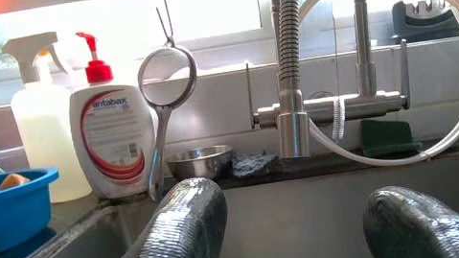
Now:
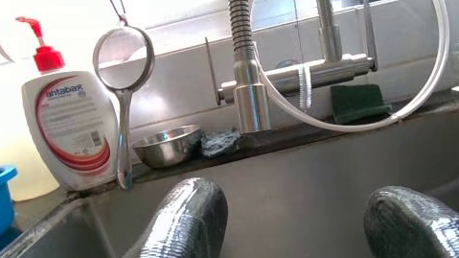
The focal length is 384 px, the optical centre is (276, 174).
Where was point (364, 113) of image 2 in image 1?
[393, 149]
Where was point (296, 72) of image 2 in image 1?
[331, 103]
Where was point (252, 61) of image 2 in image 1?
[298, 91]
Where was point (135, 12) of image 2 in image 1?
[181, 35]
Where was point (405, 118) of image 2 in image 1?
[434, 157]
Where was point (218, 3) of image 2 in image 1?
[259, 32]
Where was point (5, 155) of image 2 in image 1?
[45, 158]
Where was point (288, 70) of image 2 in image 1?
[323, 101]
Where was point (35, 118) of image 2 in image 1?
[80, 126]
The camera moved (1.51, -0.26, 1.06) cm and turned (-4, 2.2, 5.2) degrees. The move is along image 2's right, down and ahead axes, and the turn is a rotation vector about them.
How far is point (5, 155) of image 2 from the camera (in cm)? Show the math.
In image 1: (45, 158)
Lens distortion: too large to triangulate
Depth ≈ 44.5 cm
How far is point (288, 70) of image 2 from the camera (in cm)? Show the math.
In image 1: (323, 101)
Lens distortion: small
Corrected for the turn = (323, 101) rotated by (4, -2.2, -5.2) degrees = (301, 70)
Shift in x = 301 - 288 = 13 px
Pixels from centre = 301 - 276 = 25 px
Depth = (focal length · move right - pixels from centre · move ahead) / shift = (384 · 1.51 - 25 · 1.06) / 13 = (579.84 - 26.5) / 13 = 553.34 / 13 = 42.6 cm
